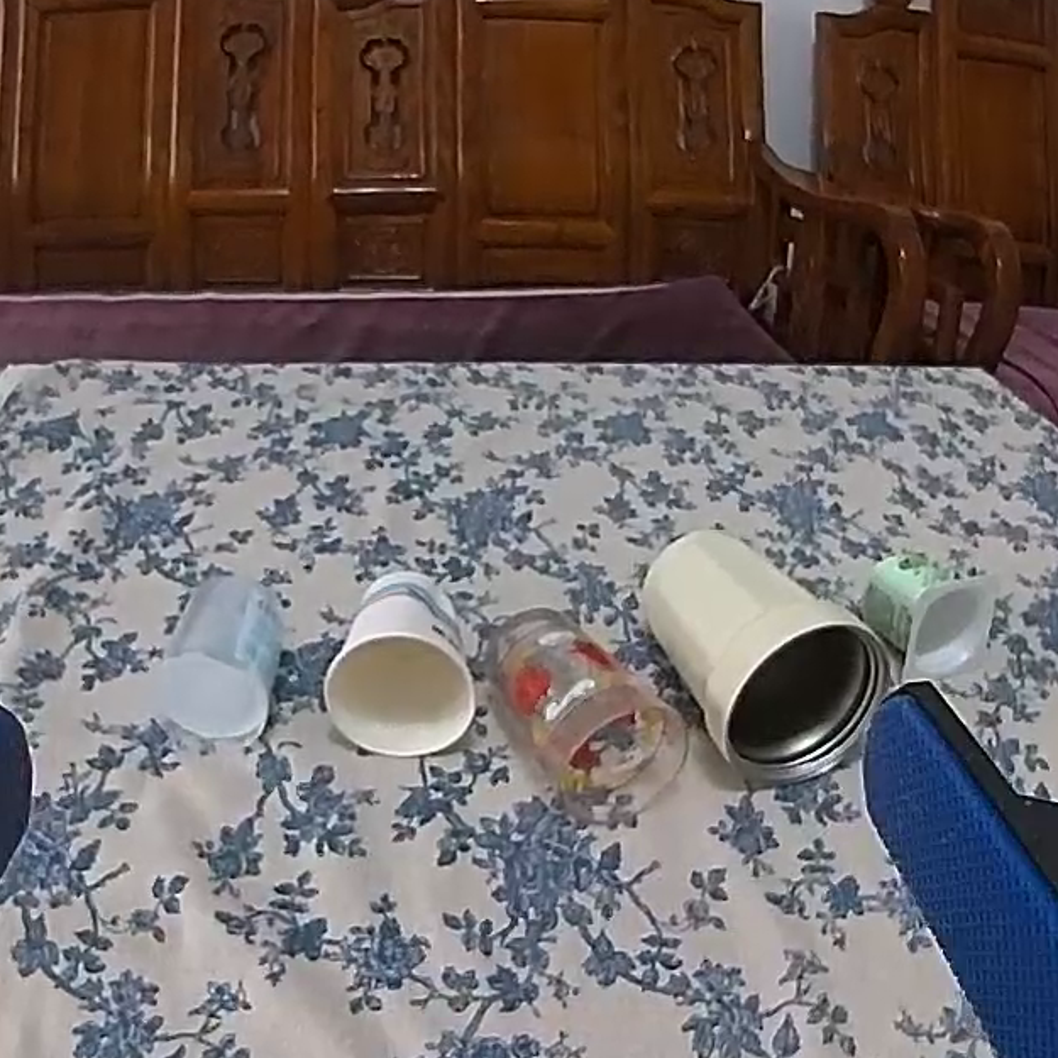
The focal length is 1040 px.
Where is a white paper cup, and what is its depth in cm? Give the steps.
Location: (400, 689)
Opposite edges: (346, 640), (477, 704)
Span in pixels = √((477 − 346)² + (704 − 640)²) = 146 px
Real span ≈ 7.0 cm
Depth = focal length × real span ÷ span in pixels = 1040 × 7.0 ÷ 146 = 49.9 cm
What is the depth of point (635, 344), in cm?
136.0
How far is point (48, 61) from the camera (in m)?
1.51
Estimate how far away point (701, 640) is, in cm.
48.2
